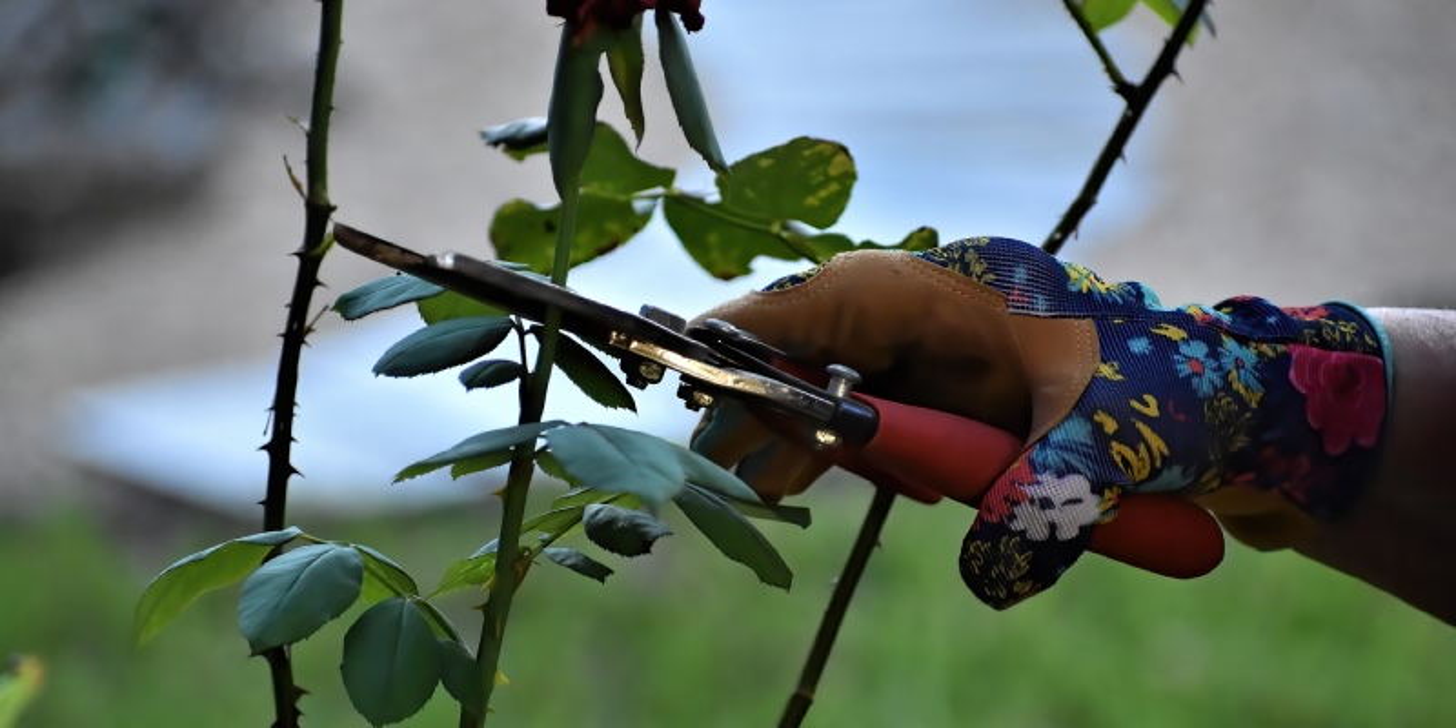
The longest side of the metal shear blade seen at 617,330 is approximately 0.11 m.
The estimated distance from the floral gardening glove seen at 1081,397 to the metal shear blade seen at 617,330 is 0.11 m.
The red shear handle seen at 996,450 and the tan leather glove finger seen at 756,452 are 0.07 m apart.
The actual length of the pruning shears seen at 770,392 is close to 0.21 m.
